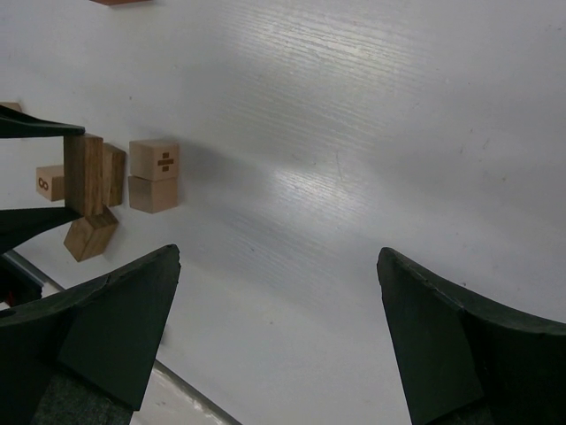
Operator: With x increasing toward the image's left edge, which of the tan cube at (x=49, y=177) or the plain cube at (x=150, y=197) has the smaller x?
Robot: the plain cube
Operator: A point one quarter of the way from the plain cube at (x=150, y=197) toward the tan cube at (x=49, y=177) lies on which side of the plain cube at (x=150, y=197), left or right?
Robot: left
